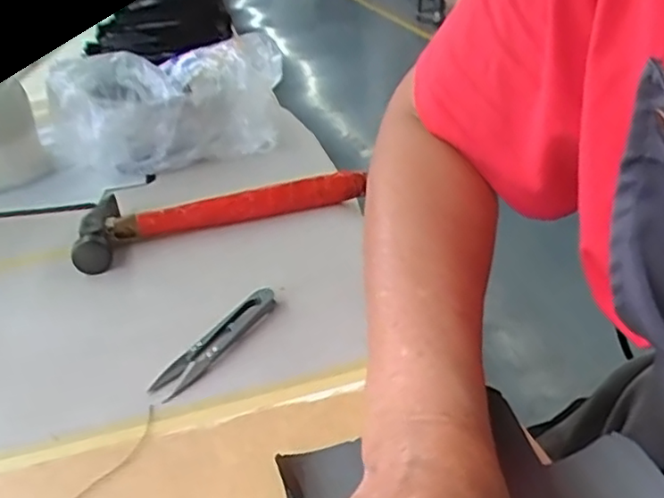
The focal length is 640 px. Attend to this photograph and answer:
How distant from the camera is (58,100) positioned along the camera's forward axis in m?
0.58

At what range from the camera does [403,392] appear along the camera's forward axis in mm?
270

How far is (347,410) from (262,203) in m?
0.23

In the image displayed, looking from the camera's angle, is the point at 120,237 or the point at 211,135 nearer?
the point at 120,237

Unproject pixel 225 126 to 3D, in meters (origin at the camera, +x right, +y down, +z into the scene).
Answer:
(-0.106, -0.122, 0.632)

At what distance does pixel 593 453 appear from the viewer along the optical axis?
28.4 cm

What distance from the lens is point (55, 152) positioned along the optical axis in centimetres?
65.0

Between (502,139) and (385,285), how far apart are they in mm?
96

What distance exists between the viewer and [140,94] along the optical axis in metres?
0.59

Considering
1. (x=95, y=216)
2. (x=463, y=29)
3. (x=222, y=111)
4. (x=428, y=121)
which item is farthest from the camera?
(x=222, y=111)

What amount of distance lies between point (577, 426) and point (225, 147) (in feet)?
1.35

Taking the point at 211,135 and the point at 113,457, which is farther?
the point at 211,135

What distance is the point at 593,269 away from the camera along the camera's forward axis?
1.012ft

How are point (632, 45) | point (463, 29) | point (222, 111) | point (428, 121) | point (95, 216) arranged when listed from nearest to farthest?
point (632, 45)
point (463, 29)
point (428, 121)
point (95, 216)
point (222, 111)

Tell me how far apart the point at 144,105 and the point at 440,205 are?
0.36 metres

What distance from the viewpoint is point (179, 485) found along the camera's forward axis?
0.31m

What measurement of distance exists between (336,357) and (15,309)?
23.3 centimetres

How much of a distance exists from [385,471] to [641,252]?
13.1 centimetres

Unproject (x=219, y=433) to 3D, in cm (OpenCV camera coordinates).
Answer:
(-5.9, 9.7, 33.6)

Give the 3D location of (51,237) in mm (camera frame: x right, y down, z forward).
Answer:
(-265, -11, 601)

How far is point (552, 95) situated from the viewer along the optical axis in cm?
29.4

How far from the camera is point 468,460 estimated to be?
23.2 cm
